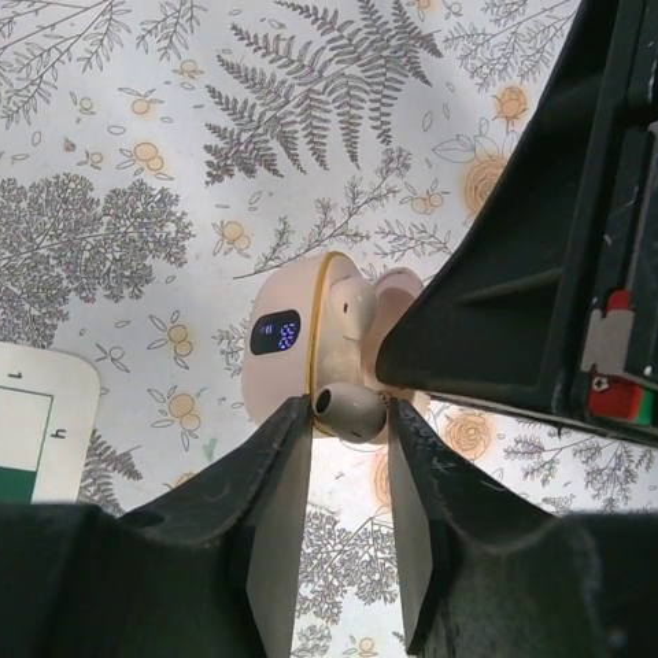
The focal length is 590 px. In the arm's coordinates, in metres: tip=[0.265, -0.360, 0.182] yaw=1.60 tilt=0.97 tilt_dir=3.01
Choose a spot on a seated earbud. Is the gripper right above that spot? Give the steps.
Seated earbud: pixel (347, 405)
Spot straight below the gripper: (347, 409)
Offset right in the image ≈ -0.001 m
Offset up in the image ≈ 0.001 m
Image right, in the arm's axes = (cos(yaw), sin(yaw)) = (cos(1.60), sin(1.60)) = (-0.029, 1.000)
Image up, in the arm's axes = (-sin(yaw), cos(yaw)) = (-1.000, -0.029)
Move = offset right · image right + offset up · image up = -0.001 · (-0.029, 1.000) + 0.001 · (-1.000, -0.029) = (-0.001, -0.001) m
Goal = tip + move = (0.265, -0.360) + (-0.001, -0.001) = (0.264, -0.361) m
Distance to move = √((-0.001)² + (-0.001)²) = 0.001 m
Lined up (within 0.02 m)? 0.001 < 0.02, so yes
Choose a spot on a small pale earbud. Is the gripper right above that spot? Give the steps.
Small pale earbud: pixel (351, 294)
Spot straight below the gripper: (347, 409)
Offset right in the image ≈ 0.003 m
Offset up in the image ≈ 0.032 m
Image right, in the arm's axes = (cos(yaw), sin(yaw)) = (cos(1.60), sin(1.60)) = (-0.029, 1.000)
Image up, in the arm's axes = (-sin(yaw), cos(yaw)) = (-1.000, -0.029)
Move = offset right · image right + offset up · image up = 0.003 · (-0.029, 1.000) + 0.032 · (-1.000, -0.029) = (-0.032, 0.002) m
Goal = tip + move = (0.265, -0.360) + (-0.032, 0.002) = (0.233, -0.358) m
Distance to move = √((-0.032)² + 0.002²) = 0.032 m
Lined up (within 0.02 m)? 0.032 ≥ 0.02, so no
